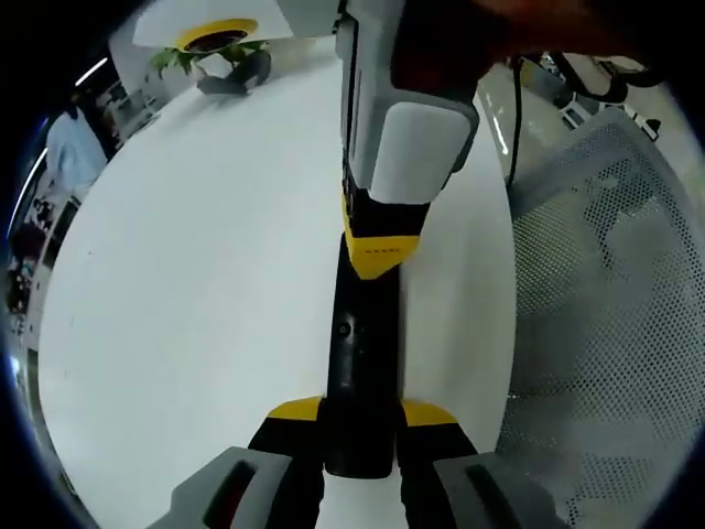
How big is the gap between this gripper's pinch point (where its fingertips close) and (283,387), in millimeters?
48

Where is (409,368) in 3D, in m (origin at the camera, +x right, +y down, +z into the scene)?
(0.027, 0.051, 0.129)

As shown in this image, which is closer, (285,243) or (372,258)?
(372,258)

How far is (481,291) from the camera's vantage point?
0.145 m

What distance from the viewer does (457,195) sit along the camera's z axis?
17.8 centimetres

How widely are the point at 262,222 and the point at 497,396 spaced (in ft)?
0.700

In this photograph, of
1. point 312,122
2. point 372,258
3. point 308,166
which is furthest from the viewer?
point 312,122

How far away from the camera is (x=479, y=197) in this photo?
17.7cm

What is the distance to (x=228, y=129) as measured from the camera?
0.808ft

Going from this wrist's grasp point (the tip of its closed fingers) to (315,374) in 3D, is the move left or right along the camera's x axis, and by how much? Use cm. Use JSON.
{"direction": "left", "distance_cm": 2.6}

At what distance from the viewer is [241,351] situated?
13.5cm

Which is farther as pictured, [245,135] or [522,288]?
[245,135]

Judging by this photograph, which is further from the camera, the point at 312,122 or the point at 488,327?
the point at 312,122

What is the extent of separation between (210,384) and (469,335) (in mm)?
177

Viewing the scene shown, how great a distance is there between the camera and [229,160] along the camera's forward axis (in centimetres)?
21.1

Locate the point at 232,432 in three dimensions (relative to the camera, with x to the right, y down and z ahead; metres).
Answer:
(-0.087, 0.100, 0.113)

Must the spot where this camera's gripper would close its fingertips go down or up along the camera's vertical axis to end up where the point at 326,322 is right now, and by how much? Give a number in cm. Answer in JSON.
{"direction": "up", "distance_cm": 2.6}

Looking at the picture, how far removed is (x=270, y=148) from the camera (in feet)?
0.699

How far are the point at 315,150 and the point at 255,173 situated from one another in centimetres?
6.6

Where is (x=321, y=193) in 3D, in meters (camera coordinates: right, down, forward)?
(-0.035, -0.074, 0.181)

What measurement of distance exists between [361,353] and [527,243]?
0.160 meters

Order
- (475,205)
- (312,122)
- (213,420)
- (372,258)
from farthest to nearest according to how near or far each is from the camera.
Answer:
(312,122) > (475,205) > (213,420) > (372,258)

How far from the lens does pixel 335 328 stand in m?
0.128

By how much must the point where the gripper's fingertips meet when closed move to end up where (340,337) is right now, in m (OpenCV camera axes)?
(-0.010, -0.020, 0.001)

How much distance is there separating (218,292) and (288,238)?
6.8cm

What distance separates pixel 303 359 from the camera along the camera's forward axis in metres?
0.133

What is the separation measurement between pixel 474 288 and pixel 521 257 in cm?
6.1
